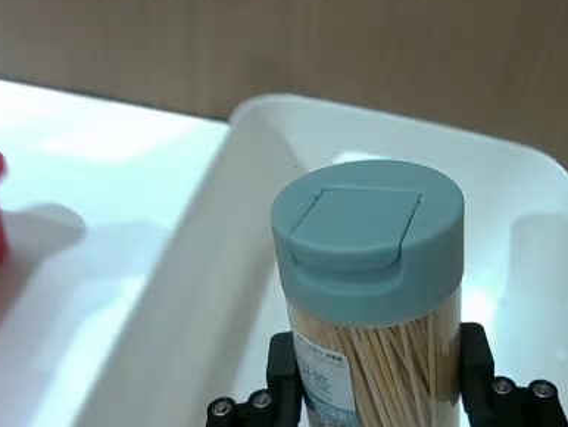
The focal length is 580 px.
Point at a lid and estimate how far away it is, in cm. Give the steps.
Pixel: (365, 230)
Opposite edges: (275, 243), (462, 243)
Span in pixels = 462 - 275 = 187 px
Actual span ≈ 4.1 cm
Distance = focal length · actual span / span in pixels = 580 · 4.1 / 187 = 12.7 cm
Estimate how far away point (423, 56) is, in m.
0.449
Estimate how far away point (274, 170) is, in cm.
35.9
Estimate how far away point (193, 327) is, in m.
0.288
